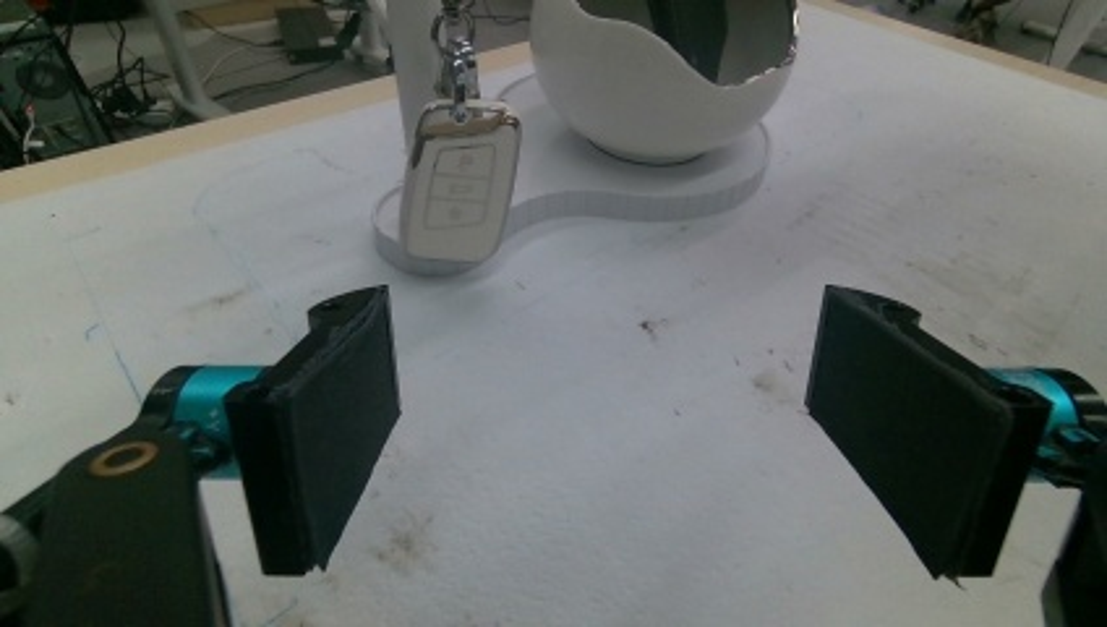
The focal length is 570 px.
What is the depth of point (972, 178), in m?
0.35
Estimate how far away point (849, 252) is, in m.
0.28
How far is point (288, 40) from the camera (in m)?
1.89
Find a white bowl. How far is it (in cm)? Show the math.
Location: (633, 97)
Endpoints: (541, 82), (784, 82)
Apparent size = 784 - 541 = 243 px
Physical size ≈ 11.6 cm
Distance from the camera = focal length * physical size / apparent size = 570 * 11.6 / 243 = 27.2 cm
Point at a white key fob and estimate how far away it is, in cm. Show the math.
Location: (458, 184)
Endpoints: (408, 172), (512, 187)
Apparent size = sqrt((512 - 408)^2 + (187 - 172)^2) = 105 px
Physical size ≈ 3.9 cm
Distance from the camera = focal length * physical size / apparent size = 570 * 3.9 / 105 = 21.2 cm
